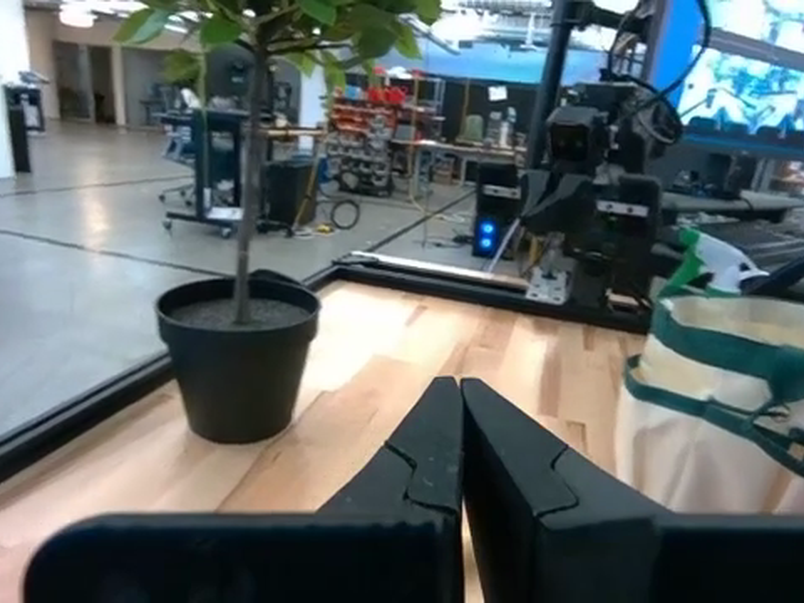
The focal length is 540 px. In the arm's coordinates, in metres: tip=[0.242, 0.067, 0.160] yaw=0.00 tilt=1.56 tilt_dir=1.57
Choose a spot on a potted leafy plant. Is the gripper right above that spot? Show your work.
Potted leafy plant: pixel (250, 386)
Where the gripper would land: below the picture
Offset right in the picture ≈ -0.114 m
Offset up in the picture ≈ 0.256 m
Picture right, in the arm's axes = (cos(yaw), sin(yaw)) = (cos(0.00), sin(0.00)) = (1.000, 0.000)
Picture up, in the arm's axes = (-sin(yaw), cos(yaw)) = (0.000, 1.000)
Move = offset right × picture right + offset up × picture up = -0.114 × (1.000, 0.000) + 0.256 × (0.000, 1.000) = (-0.114, 0.256) m
Goal = tip + move = (0.242, 0.067) + (-0.114, 0.256) = (0.128, 0.323) m
Distance to move = √((-0.114)² + 0.256²) = 0.280 m
Lined up (within 0.02 m)? 0.280 ≥ 0.02, so no
